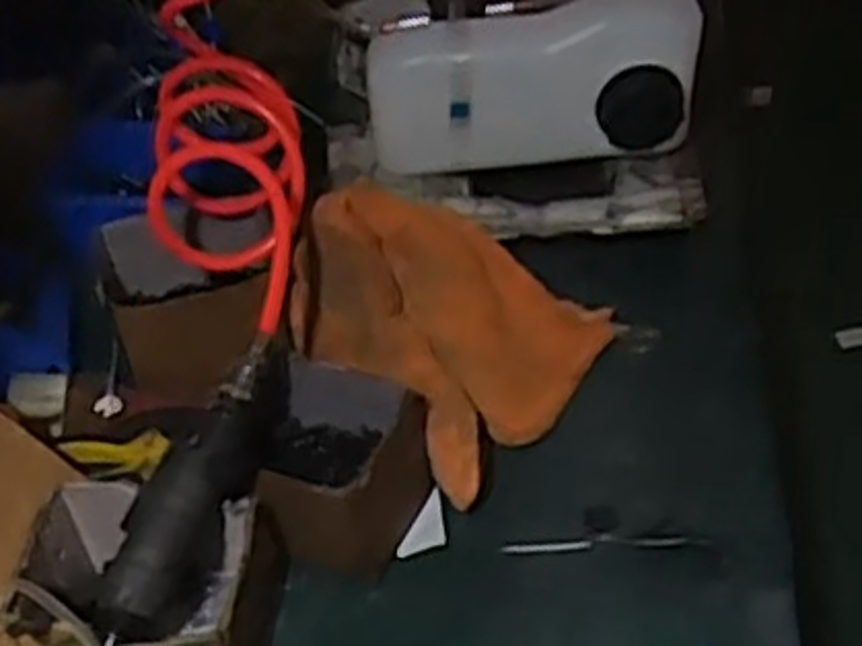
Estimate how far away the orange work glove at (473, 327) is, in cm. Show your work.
Edge pixels: (300, 248), (556, 424)
True size ≈ 23.0 cm
Apparent size = √((556 - 300)² + (424 - 248)²) = 311 px
Focal length ≈ 1240 px
Depth = focal length × true size / apparent size = 1240 × 23.0 / 311 = 91.7 cm
